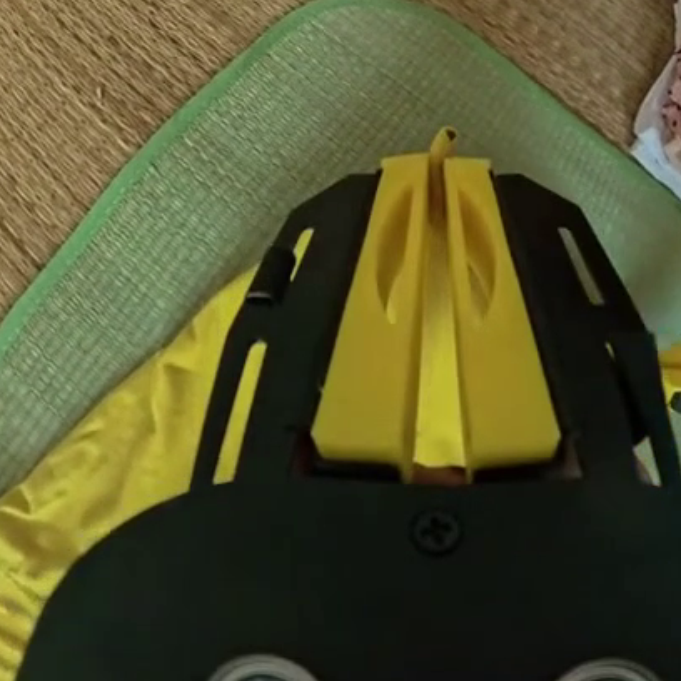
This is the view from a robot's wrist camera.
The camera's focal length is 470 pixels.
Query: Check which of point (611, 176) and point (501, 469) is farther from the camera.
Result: point (611, 176)
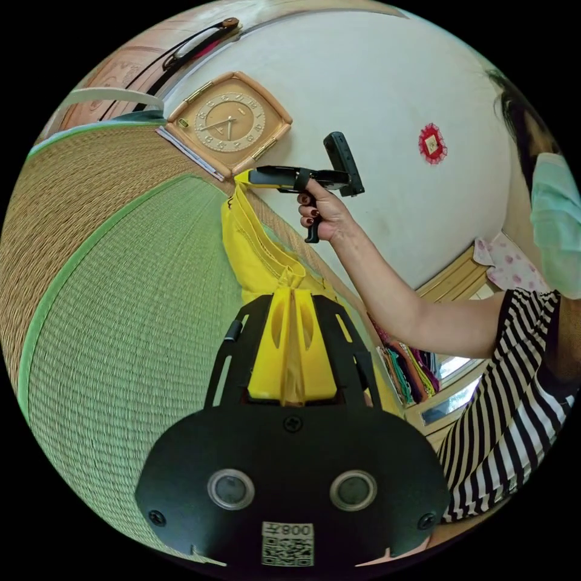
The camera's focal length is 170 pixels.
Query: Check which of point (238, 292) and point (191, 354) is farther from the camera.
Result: point (238, 292)
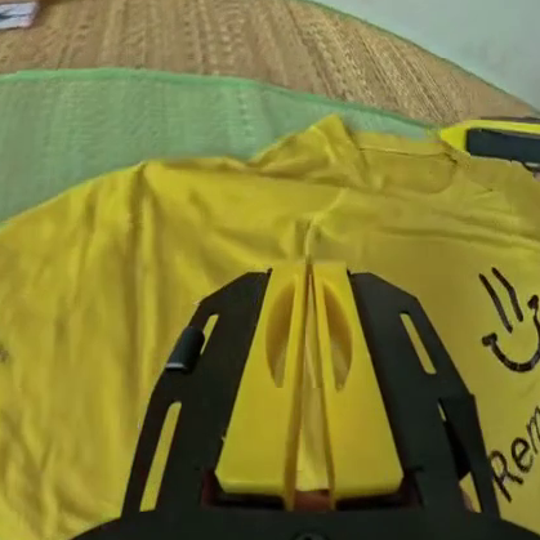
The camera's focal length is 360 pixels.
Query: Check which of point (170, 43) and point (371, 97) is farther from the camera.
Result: point (371, 97)
